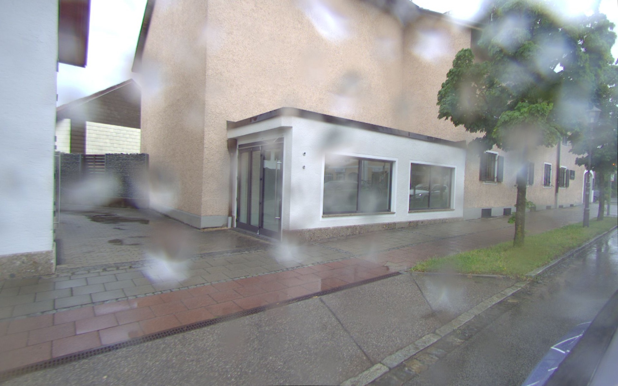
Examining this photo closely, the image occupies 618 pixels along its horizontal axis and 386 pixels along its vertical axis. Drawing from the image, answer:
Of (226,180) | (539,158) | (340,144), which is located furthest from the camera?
(539,158)

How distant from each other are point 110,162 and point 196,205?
8.67 meters

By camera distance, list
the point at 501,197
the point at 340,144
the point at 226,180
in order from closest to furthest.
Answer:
the point at 340,144 < the point at 226,180 < the point at 501,197

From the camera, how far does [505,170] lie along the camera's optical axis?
14.9 metres

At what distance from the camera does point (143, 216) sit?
12.1 meters

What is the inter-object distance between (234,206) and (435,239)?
5.84 meters

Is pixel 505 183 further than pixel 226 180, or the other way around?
pixel 505 183

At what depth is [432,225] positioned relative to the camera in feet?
34.6

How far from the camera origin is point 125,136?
108 feet

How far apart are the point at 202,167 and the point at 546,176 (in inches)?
757

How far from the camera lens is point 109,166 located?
15.6 m

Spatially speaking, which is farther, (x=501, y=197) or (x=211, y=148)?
(x=501, y=197)

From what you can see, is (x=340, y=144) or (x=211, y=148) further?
(x=211, y=148)

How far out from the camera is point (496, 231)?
9.98 meters

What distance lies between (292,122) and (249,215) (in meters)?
3.12

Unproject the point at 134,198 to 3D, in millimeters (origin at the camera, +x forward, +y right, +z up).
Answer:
(14958, -7961, -402)

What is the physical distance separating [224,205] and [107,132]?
28.0 m

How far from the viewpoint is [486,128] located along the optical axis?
26.9 ft

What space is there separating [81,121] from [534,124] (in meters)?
35.0

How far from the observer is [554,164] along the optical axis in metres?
19.3

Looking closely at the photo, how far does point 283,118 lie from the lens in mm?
7399

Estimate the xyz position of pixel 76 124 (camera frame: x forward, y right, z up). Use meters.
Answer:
(29.50, -21.10, 5.78)

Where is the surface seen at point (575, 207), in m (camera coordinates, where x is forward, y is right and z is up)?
(19.75, 16.69, -1.10)
